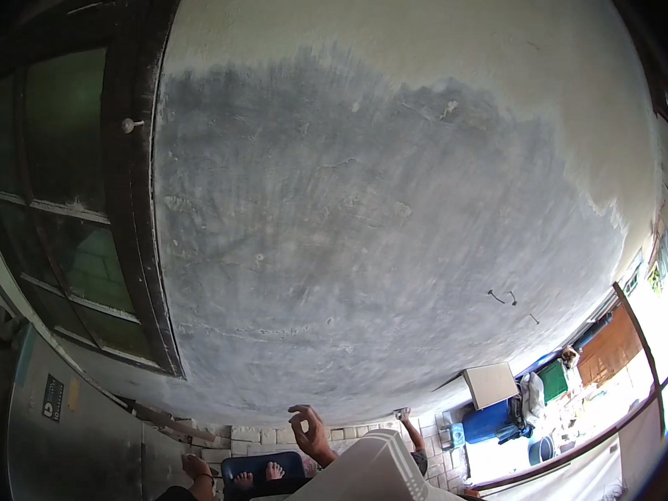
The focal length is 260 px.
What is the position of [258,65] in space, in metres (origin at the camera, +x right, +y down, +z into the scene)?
(-0.086, -0.227, 0.242)

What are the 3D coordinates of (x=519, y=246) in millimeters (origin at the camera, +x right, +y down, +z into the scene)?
(463, -11, 517)

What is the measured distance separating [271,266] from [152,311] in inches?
14.74

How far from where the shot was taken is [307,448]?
16.33 inches

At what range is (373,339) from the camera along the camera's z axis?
695mm

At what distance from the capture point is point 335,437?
1586 mm

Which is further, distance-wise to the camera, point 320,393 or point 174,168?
point 320,393

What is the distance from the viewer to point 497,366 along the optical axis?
121.1 cm

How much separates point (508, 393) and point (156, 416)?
7.282 ft

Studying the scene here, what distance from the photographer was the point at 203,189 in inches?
13.49

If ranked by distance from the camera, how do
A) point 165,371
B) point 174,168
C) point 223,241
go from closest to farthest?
point 174,168
point 223,241
point 165,371

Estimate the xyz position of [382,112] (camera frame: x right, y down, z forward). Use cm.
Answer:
(6.7, -18.4, 30.3)

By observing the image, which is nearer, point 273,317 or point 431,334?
point 273,317

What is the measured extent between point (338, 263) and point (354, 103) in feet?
0.933

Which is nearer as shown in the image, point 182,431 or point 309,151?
point 309,151

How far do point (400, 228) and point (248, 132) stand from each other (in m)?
0.292

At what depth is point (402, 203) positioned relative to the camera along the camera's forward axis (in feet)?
1.330

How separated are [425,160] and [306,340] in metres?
0.524

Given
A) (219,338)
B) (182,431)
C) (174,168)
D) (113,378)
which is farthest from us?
(182,431)

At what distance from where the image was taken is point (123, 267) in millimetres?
426

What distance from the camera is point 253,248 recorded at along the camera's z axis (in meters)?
0.430

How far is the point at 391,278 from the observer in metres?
0.521

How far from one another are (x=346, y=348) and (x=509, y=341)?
868 millimetres
